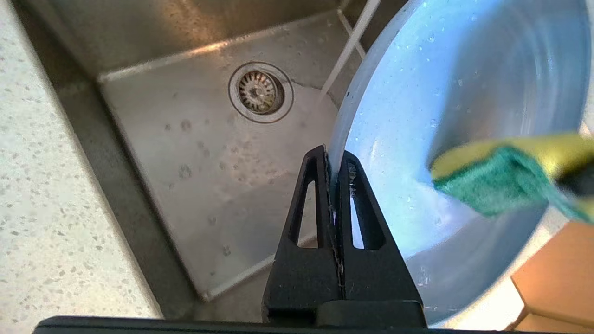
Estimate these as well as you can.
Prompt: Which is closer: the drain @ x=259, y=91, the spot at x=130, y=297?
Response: spot at x=130, y=297

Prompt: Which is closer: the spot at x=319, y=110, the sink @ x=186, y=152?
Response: sink @ x=186, y=152

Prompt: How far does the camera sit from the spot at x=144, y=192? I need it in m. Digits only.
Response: 0.436

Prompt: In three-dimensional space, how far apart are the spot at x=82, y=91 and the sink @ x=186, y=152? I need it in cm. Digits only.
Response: 15.1

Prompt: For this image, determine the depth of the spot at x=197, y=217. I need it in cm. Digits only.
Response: 46.1

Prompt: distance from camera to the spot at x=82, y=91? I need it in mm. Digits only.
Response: 375

